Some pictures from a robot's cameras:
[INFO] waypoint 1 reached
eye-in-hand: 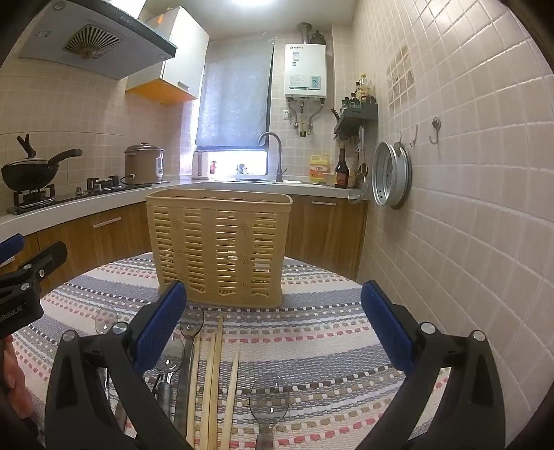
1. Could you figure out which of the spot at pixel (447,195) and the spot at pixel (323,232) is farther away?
The spot at pixel (323,232) is further away.
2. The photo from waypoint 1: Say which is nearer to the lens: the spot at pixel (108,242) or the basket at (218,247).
The basket at (218,247), it seems.
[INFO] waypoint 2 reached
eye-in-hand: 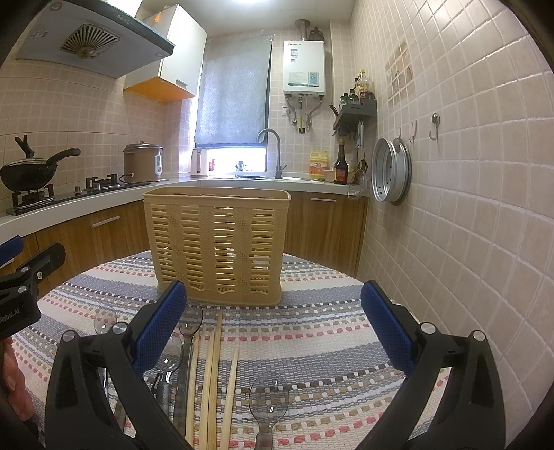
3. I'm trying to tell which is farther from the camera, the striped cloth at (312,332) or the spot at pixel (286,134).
I think the spot at pixel (286,134).
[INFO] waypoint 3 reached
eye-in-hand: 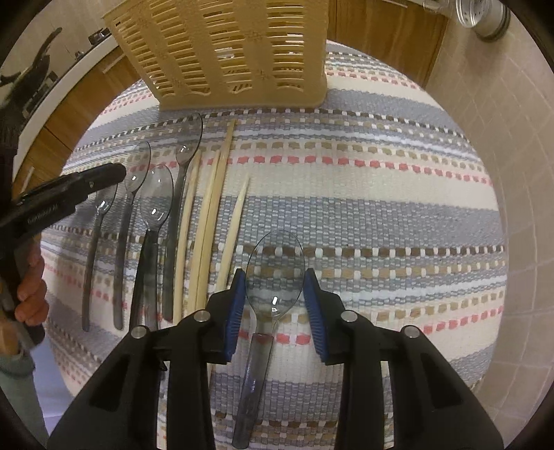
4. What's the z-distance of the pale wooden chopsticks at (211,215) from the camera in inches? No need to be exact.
Looks like 6 inches.
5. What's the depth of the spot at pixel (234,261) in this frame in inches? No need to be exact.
About 5 inches from the camera.
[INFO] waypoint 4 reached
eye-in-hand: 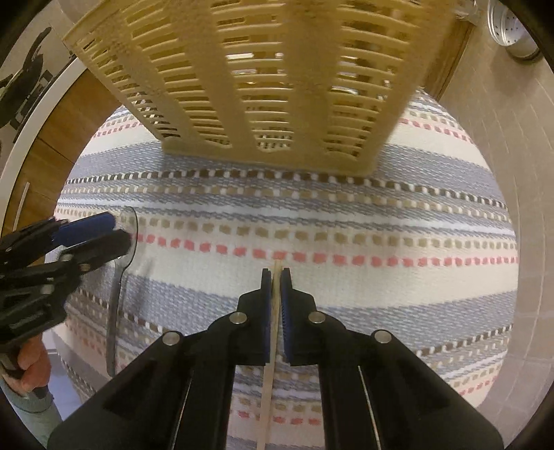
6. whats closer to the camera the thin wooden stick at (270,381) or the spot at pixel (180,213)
The thin wooden stick at (270,381), by the look of it.
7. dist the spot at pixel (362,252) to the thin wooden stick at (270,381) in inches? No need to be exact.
About 4 inches apart.
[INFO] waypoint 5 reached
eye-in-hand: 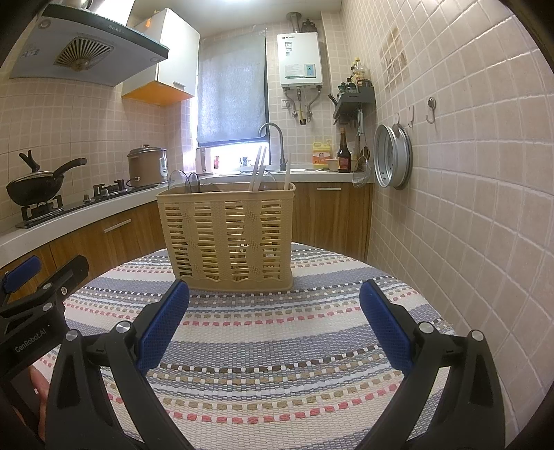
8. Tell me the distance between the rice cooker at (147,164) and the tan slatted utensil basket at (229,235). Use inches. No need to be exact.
I get 45 inches.
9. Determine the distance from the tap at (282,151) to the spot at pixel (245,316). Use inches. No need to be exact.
The distance is about 58 inches.
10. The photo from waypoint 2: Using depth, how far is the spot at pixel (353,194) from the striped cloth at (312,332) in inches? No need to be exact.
About 39 inches.
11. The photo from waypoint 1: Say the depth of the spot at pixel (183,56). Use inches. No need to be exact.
It's roughly 42 inches from the lens.
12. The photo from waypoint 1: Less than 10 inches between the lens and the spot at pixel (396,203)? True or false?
false
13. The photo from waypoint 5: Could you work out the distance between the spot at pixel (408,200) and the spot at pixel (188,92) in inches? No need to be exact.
approx 64 inches
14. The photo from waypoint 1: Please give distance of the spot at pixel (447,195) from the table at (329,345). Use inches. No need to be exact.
It's about 18 inches.
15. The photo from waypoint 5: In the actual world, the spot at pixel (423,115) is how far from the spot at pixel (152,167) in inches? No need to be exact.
Around 53 inches, point to point.
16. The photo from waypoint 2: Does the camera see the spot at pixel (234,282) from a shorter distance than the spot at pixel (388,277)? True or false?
true
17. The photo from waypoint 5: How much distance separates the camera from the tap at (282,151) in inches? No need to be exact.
Its depth is about 61 inches.
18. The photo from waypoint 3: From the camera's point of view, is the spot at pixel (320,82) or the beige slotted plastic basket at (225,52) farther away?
I'd go with the spot at pixel (320,82).
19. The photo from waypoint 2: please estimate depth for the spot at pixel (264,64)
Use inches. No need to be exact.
The depth is 59 inches.
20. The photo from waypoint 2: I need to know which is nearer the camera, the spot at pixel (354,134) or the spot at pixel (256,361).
The spot at pixel (256,361) is closer to the camera.
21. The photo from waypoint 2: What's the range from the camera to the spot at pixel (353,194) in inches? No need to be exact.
43 inches, roughly.
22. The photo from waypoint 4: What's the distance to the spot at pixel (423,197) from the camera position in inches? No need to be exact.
Its depth is about 5 inches.
